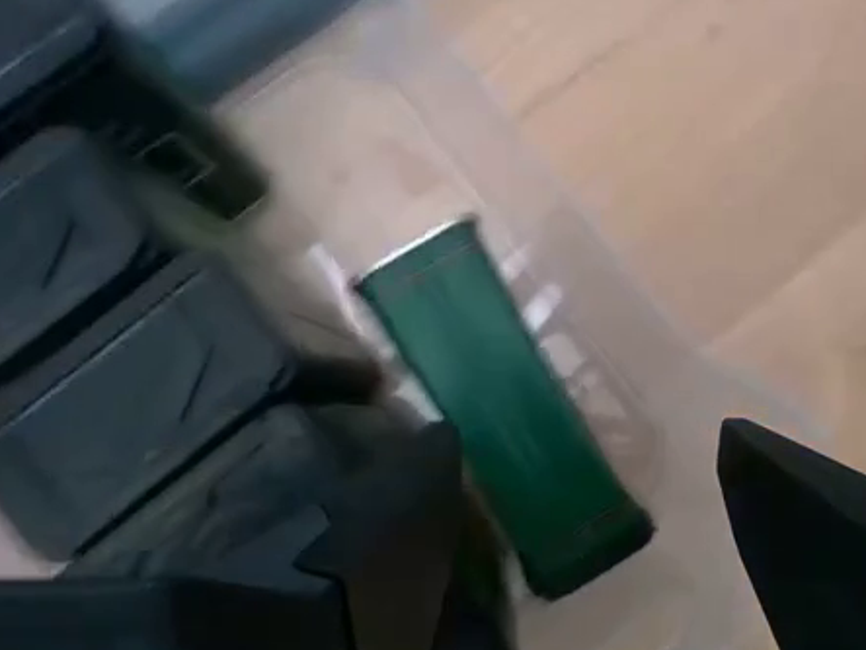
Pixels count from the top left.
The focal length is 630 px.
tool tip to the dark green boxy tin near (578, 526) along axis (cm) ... 2
